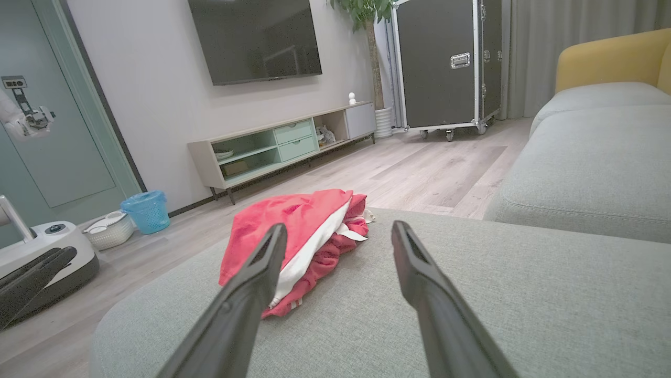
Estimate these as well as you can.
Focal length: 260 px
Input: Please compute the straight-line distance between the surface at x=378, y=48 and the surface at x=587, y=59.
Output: About 215 centimeters
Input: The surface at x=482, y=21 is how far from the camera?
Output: About 205 centimeters
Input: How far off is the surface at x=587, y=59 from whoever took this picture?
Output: About 185 centimeters
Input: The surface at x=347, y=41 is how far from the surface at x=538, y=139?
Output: About 289 centimeters
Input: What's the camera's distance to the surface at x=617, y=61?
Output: About 173 centimeters
